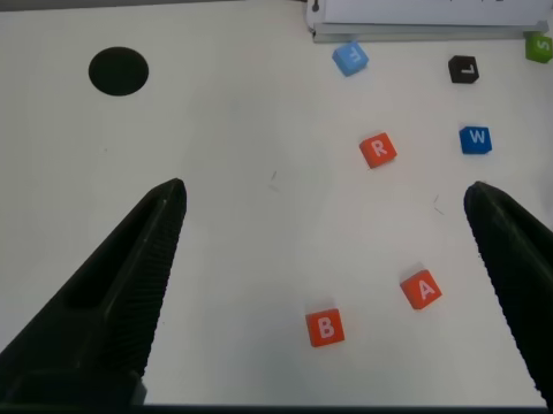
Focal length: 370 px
Q1. If the arm on the image's left takes whichever of the two is further left, which does it take, the green tile seen at (539, 44) or the block seen at (322, 321)?
1: the green tile
2: the block
A1. 2

Q2. For an arm entering from the left edge of the camera's view, which of the green tile seen at (539, 44) or the block seen at (322, 321) is first in line?
1: the block
2: the green tile
A2. 1

